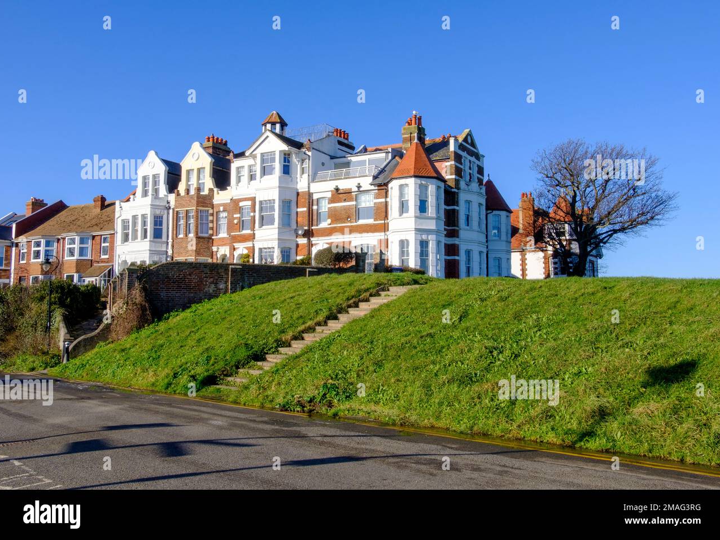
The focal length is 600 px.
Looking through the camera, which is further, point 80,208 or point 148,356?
point 80,208

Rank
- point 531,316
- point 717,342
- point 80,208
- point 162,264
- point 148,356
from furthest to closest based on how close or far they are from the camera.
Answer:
point 80,208
point 162,264
point 148,356
point 531,316
point 717,342

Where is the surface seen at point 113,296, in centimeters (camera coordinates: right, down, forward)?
(-1141, 122, 2798)

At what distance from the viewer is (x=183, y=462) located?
28.7ft

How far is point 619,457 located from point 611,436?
0.74 metres

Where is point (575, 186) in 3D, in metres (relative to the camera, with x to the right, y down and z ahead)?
(14.82, -5.78, 41.48)

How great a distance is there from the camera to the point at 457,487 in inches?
303

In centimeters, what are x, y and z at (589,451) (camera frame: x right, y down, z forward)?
(389, 307, 1020)

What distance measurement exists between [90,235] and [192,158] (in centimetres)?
1212

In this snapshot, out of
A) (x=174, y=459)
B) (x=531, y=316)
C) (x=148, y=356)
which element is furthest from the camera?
(x=148, y=356)

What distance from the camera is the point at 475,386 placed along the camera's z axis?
1308cm

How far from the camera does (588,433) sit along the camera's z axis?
10.7 m

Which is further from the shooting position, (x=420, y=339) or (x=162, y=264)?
(x=162, y=264)

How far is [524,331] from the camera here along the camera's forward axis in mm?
15065

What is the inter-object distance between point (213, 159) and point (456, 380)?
3688cm

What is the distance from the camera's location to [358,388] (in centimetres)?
1464

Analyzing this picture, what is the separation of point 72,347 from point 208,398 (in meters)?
11.8

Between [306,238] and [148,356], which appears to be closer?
[148,356]

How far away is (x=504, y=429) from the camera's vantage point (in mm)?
11413

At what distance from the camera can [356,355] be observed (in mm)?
16407

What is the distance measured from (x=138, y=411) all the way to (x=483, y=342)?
8334 millimetres

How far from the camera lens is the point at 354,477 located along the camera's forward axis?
8.13m

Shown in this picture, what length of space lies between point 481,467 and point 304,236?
110 feet
